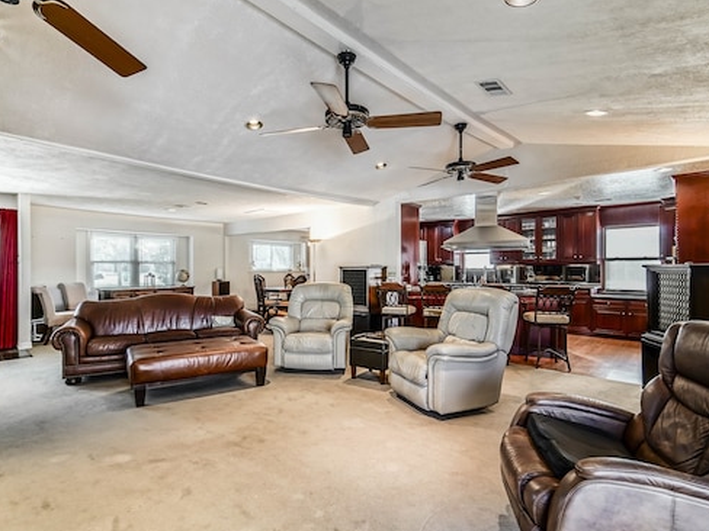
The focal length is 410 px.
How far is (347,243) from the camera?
7869mm

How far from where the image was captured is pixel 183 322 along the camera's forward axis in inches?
199

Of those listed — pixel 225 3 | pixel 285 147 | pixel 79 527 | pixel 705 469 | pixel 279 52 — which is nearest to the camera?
pixel 705 469

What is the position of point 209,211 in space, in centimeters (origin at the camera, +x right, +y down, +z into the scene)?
(-296, -110, 827)

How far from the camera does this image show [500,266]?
9223mm

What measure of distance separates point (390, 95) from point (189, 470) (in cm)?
326

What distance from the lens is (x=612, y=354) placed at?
621cm

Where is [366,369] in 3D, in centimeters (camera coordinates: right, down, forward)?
(13, 121, 478)

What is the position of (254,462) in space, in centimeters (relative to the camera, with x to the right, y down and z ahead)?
(-65, 128, 263)

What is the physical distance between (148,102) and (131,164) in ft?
4.47

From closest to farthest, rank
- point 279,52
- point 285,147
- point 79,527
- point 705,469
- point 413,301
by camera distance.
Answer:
point 705,469 < point 79,527 < point 279,52 < point 285,147 < point 413,301

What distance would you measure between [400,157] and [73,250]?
21.3ft

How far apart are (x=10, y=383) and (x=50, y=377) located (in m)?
0.35

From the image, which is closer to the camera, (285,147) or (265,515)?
(265,515)

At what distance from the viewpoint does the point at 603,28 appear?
88.4 inches

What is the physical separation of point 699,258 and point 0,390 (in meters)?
7.38

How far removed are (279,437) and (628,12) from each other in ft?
10.7

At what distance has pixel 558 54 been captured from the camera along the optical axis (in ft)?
8.53

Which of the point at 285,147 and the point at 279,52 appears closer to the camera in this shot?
the point at 279,52

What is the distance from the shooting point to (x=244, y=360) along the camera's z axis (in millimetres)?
4173

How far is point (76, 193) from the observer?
615 cm

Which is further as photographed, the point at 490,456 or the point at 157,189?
the point at 157,189

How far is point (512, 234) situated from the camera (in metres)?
6.76
